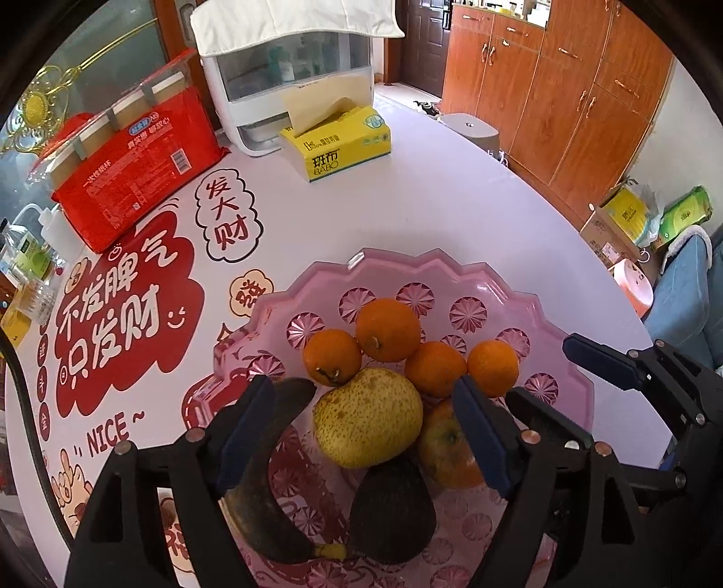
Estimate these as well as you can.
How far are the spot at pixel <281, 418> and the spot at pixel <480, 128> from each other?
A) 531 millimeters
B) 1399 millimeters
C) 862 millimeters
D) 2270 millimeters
B) 1399 millimeters
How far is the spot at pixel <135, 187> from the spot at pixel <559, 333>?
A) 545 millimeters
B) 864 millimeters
A) 545 millimeters
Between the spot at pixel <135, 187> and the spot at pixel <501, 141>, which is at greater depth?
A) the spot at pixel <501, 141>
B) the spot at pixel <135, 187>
A) the spot at pixel <501, 141>
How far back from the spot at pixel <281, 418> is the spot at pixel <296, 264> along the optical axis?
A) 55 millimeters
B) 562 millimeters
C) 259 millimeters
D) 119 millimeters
D) 119 millimeters
